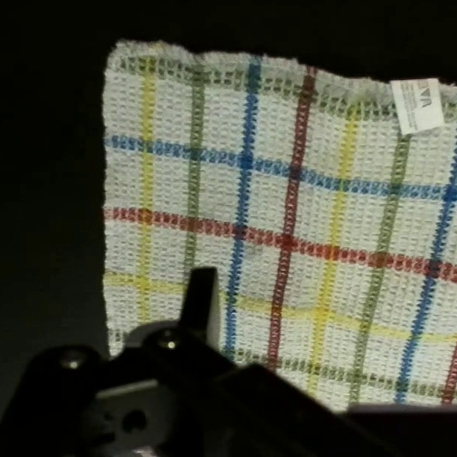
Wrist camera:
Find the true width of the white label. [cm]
2.2 centimetres
